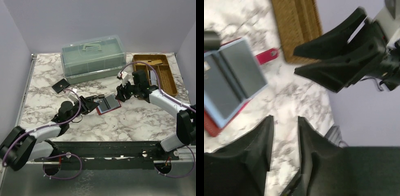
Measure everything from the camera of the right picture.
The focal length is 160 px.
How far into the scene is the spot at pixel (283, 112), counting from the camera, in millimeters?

389

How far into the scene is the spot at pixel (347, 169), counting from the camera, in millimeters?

32

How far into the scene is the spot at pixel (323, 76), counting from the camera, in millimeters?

259

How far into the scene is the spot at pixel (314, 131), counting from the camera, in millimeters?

104

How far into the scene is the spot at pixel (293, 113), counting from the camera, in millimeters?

430

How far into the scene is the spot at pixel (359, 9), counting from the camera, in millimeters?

244

